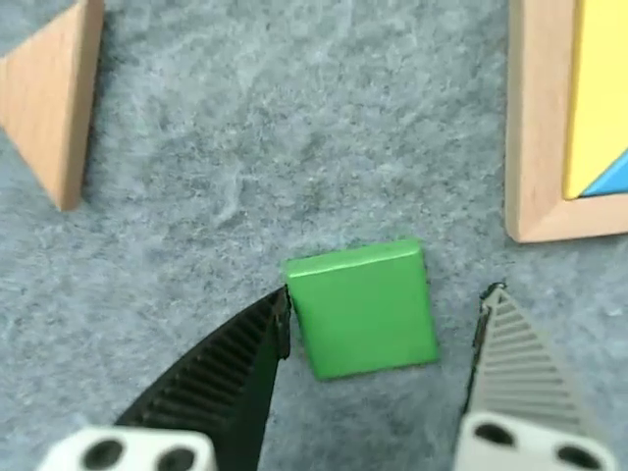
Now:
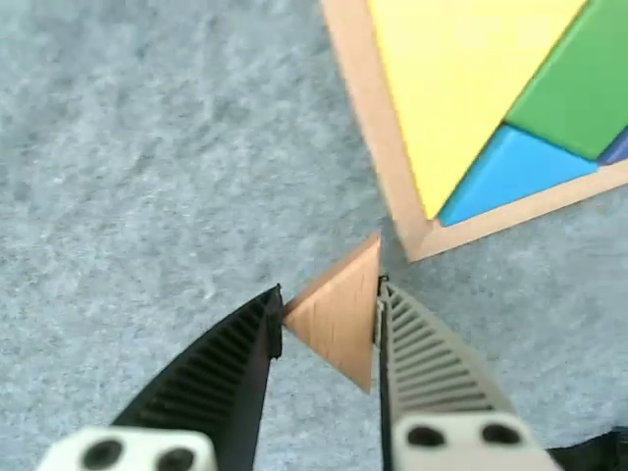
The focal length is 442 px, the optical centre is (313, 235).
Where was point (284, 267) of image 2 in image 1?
[337, 207]
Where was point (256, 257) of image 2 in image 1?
[307, 178]
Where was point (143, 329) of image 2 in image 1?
[111, 247]
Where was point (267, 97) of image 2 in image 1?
out of view
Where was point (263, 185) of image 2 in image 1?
[359, 66]
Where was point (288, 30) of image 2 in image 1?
out of view
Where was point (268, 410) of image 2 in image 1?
hidden
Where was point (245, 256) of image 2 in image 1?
[294, 171]
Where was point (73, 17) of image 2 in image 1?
out of view
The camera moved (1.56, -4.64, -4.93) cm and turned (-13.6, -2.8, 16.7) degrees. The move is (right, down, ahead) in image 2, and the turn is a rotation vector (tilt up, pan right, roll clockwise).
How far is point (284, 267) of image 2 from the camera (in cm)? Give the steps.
In image 1: (337, 207)
Lens distortion: small
With the camera's turn undone = (337, 207) rotated by (13.6, 2.8, -16.7) degrees = (335, 90)
Parallax in y = 90 - 267 = -177 px
Pixels from centre = 90 - 235 = -145 px
Depth = (focal length * move down - pixels from centre * move ahead) / parallax = (442 * (-4.64) - (-145) * (-4.93)) / (-177) = (-2050.88 - 714.85) / (-177) = -2765.73 / (-177) = 15.6 cm
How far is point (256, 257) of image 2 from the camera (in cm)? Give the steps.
In image 1: (307, 178)
Lens distortion: small
With the camera's turn undone = (307, 178) rotated by (13.6, 2.8, -16.7) degrees = (296, 69)
Parallax in y = 69 - 257 = -188 px
Pixels from centre = 69 - 235 = -166 px
Depth = (focal length * move down - pixels from centre * move ahead) / parallax = (442 * (-4.64) - (-166) * (-4.93)) / (-188) = (-2050.88 - 818.38) / (-188) = -2869.26 / (-188) = 15.3 cm
